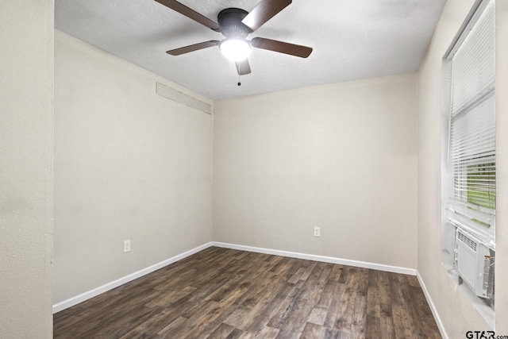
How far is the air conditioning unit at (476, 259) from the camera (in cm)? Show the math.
Edge pixels: (457, 228), (489, 299)
Actual span ≈ 42.0 cm
Span in pixels = √((489 − 457)² + (299 − 228)²) = 78 px
Focal length ≈ 270 px
Distance from the camera = focal length × actual span ÷ span in pixels = 270 × 42.0 ÷ 78 = 145.4 cm
